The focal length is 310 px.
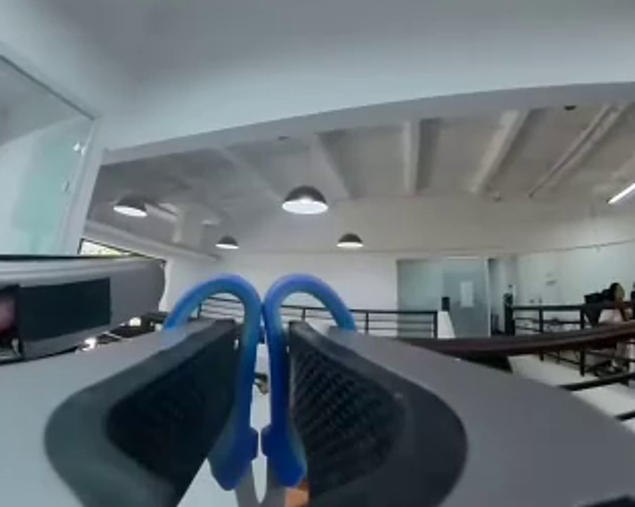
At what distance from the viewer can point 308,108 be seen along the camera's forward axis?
162.7 centimetres

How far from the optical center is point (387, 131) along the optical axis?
15.063ft

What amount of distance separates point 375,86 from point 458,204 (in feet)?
20.66

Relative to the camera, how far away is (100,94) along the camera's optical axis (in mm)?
1856

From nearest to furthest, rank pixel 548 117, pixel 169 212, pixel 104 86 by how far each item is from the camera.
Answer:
1. pixel 104 86
2. pixel 548 117
3. pixel 169 212

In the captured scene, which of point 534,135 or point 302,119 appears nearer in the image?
point 302,119

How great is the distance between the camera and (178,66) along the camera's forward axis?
200.8cm

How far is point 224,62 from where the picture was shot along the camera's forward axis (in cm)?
187.8

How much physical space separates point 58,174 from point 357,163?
190.41 inches

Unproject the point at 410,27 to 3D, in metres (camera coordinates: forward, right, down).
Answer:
(1.533, 0.624, -1.334)

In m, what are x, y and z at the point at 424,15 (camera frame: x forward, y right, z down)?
(1.518, 0.733, -1.425)

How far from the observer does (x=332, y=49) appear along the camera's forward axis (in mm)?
1652

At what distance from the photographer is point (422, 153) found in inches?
208.48

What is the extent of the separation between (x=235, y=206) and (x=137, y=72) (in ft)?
17.46

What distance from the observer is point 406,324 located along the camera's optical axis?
23.869 feet

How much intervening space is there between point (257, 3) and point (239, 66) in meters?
0.69

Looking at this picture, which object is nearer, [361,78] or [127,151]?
[361,78]

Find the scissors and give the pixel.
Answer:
(235,430)
